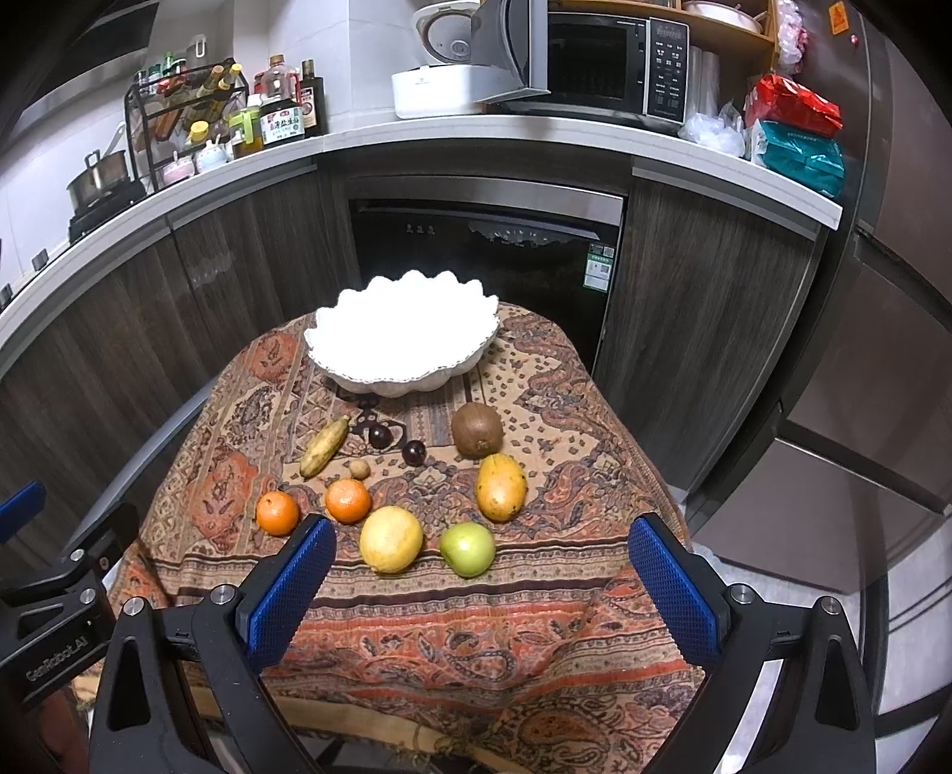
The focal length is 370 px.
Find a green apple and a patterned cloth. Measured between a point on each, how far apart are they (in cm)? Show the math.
Green apple: pixel (467, 546), depth ≈ 29.3 cm
Patterned cloth: pixel (550, 662), depth ≈ 25.3 cm
Offset across the image ≈ 12.1 cm
Depth offset = 29.3 - 25.3 = 4.0 cm
Distance = √(offset across the image² + depth offset²) = √(12.1² + 4.0²) = 12.7 cm
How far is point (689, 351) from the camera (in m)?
0.587
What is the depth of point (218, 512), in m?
0.346
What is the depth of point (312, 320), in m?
0.644
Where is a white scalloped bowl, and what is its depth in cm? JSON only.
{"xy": [391, 340], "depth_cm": 56.8}
